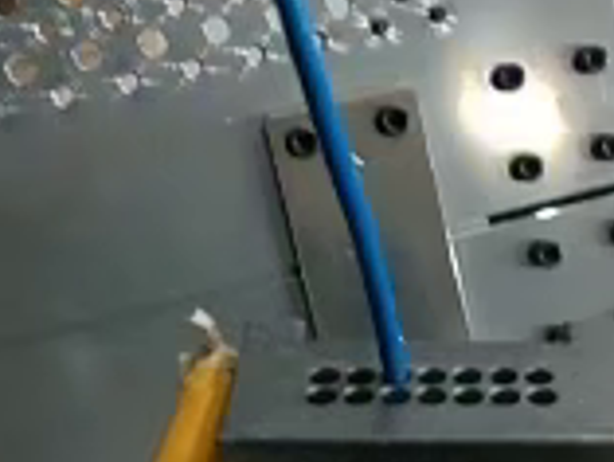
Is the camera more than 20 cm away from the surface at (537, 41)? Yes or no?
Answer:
Yes.
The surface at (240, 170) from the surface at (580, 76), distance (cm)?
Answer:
11.8 cm.
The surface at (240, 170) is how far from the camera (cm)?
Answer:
37.7 cm.
